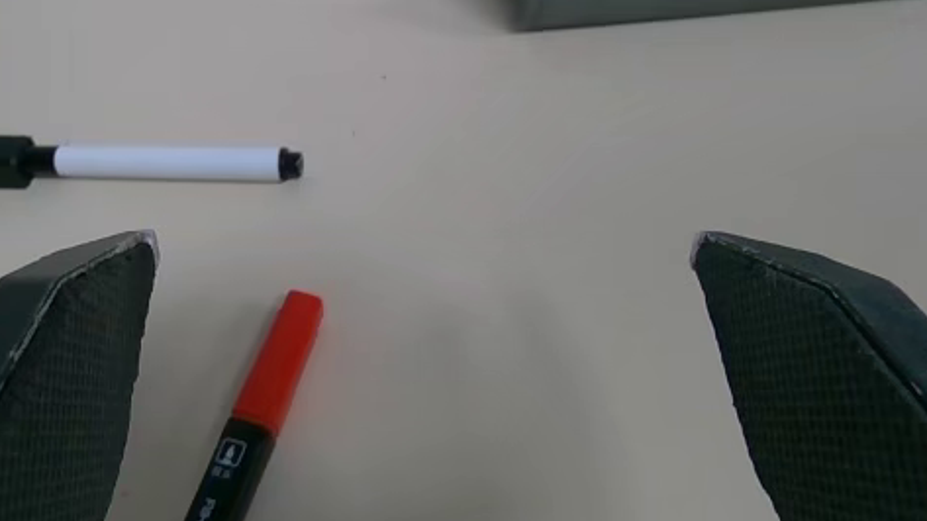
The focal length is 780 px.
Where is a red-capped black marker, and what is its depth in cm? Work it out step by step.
Location: (226, 478)
Opposite edges: (206, 469), (255, 490)
Apparent size = √((255 − 206)² + (490 − 469)²) = 53 px
Real size ≈ 1.1 cm
Distance from the camera = focal length × real size ÷ apparent size = 780 × 1.1 ÷ 53 = 16.2 cm
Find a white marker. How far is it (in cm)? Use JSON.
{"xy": [110, 163], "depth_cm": 22.0}
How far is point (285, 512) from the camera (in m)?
0.15
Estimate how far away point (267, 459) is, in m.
0.16
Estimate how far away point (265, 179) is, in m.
0.21
